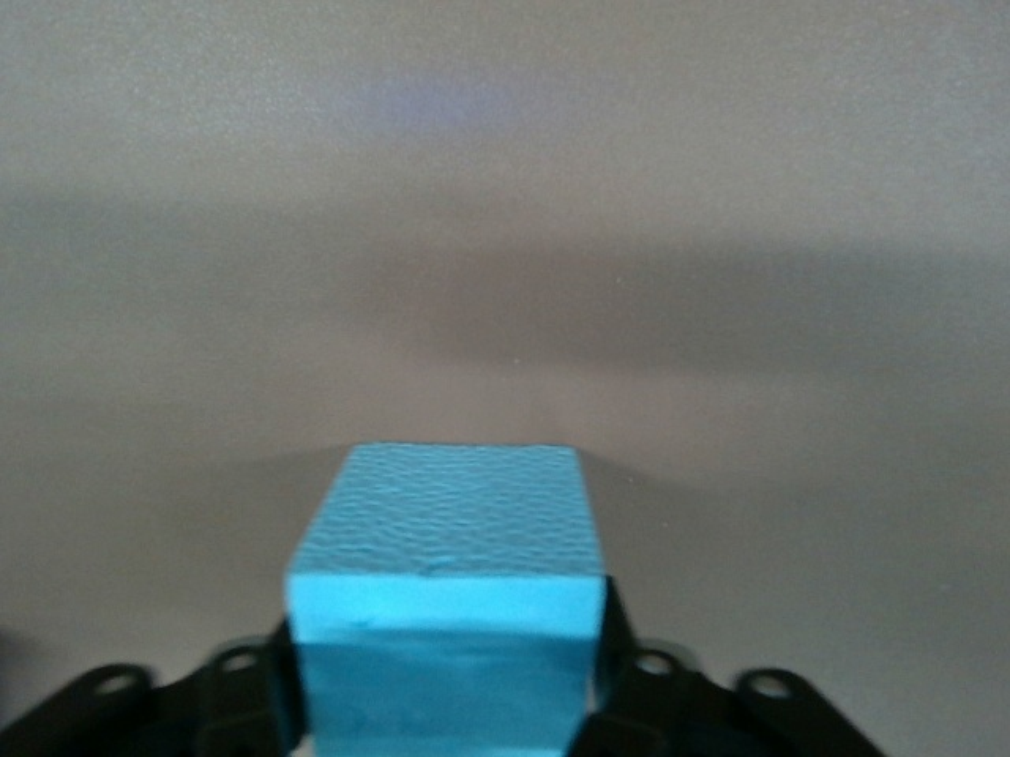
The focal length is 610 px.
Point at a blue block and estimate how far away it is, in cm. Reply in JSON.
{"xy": [447, 587], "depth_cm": 11.2}
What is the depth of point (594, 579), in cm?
11.2
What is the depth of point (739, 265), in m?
0.15
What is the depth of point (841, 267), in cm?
14.8
